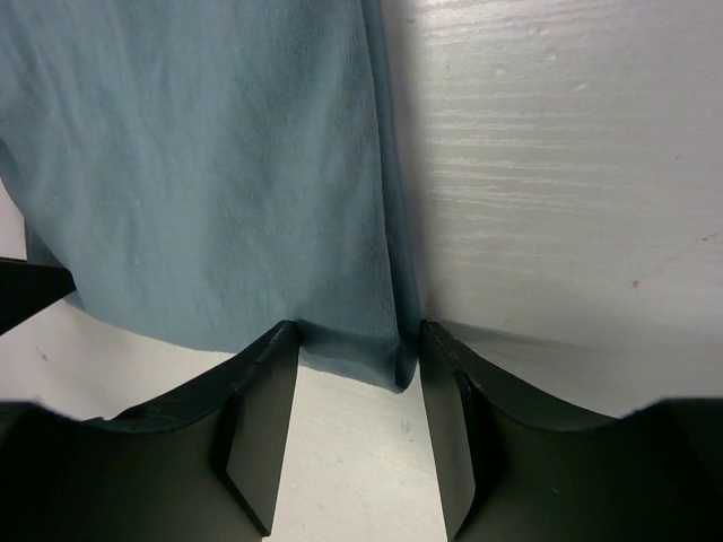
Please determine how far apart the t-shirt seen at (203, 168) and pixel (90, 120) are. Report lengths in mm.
It comes to 80 millimetres.
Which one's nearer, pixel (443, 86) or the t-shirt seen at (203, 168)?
Pixel (443, 86) is closer to the camera.
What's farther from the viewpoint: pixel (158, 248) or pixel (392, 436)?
Pixel (158, 248) is farther.
